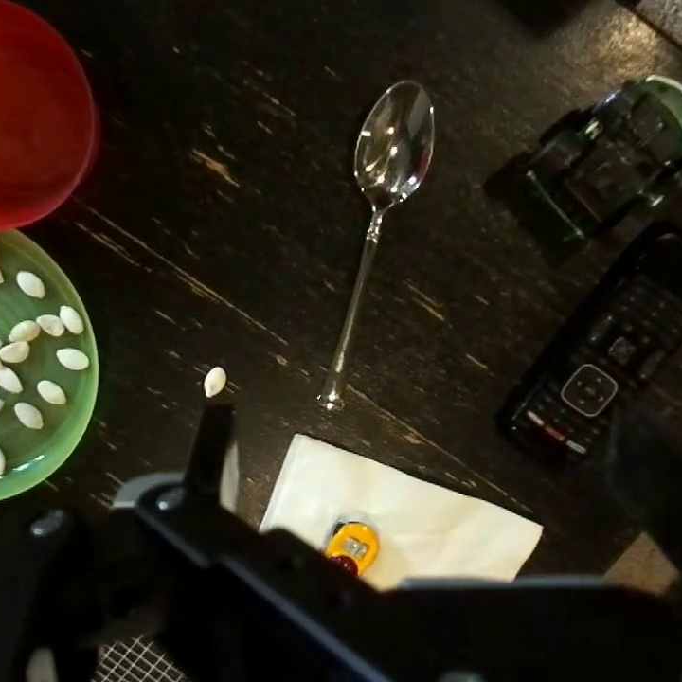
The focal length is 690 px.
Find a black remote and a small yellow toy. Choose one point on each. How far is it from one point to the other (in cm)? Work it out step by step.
Black remote: at (619, 345), depth ~ 39.8 cm
Small yellow toy: at (354, 544), depth ~ 43.5 cm
Offset across the image ~ 19.4 cm
Depth offset = 43.5 - 39.8 = 3.7 cm
Straight-line distance = sqrt(offset across the image**2 + depth offset**2) = sqrt(19.4**2 + 3.7**2) = 19.7 cm
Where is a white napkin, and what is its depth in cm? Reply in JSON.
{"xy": [443, 520], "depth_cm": 44.1}
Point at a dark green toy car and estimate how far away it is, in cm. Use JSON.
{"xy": [619, 156], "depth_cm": 35.5}
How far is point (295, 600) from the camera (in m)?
0.085
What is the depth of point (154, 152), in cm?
41.3
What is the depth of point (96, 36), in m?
0.404
